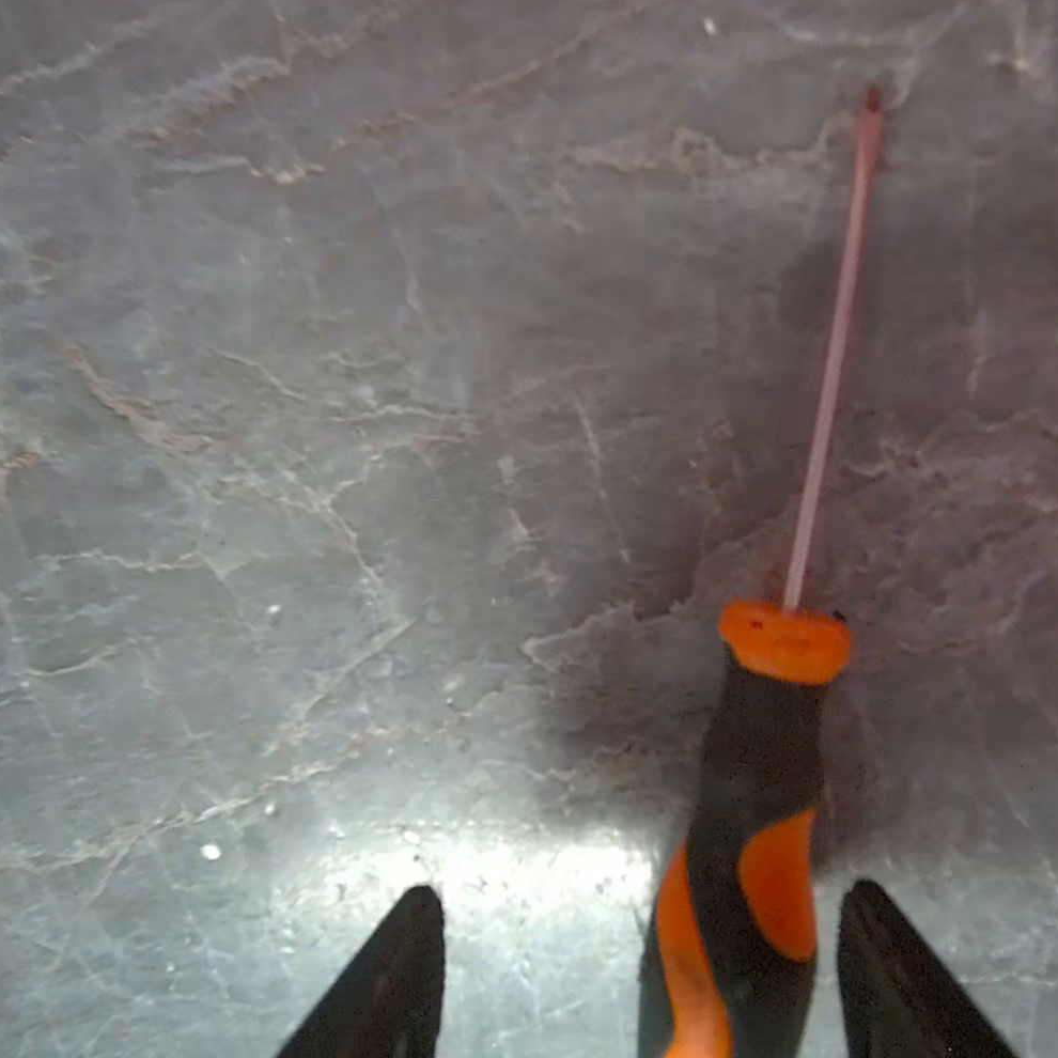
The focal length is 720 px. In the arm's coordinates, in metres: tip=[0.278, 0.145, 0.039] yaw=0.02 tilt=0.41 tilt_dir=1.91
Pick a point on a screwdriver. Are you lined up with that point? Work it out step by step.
Screwdriver: at (726, 979)
Spot straight below the gripper: (648, 817)
Gap right in the picture ≈ 0.014 m
Gap up in the picture ≈ -0.010 m
Picture right, in the arm's axes = (cos(yaw), sin(yaw)) = (cos(0.02), sin(0.02)) = (1.000, 0.020)
Picture up, in the arm's axes = (-sin(yaw), cos(yaw)) = (-0.020, 1.000)
Move = gap right · picture right + gap up · picture up = 0.014 · (1.000, 0.020) + (-0.010) · (-0.020, 1.000) = (0.014, -0.010) m
New position = tip + move = (0.278, 0.145) + (0.014, -0.010) = (0.292, 0.135) m
Length of the move = √(0.014² + (-0.010)²) = 0.017 m
Lined up (within 0.02 m)? 0.017 < 0.02, so yes
